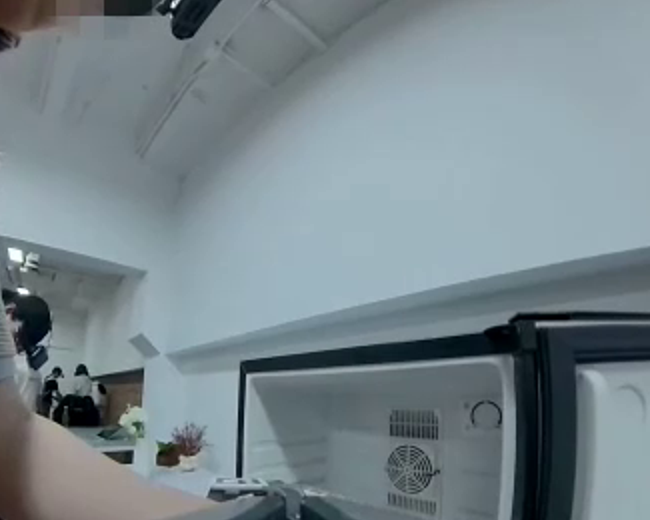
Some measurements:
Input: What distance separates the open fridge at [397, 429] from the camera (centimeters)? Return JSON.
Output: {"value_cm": 45.6}
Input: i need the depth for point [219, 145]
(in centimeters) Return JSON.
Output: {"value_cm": 224.4}
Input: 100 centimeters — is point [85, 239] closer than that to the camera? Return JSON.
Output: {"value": false}
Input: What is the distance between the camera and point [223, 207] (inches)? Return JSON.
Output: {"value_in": 73.5}
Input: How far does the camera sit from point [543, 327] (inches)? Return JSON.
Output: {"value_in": 7.3}
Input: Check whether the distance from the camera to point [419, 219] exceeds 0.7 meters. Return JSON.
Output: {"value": true}
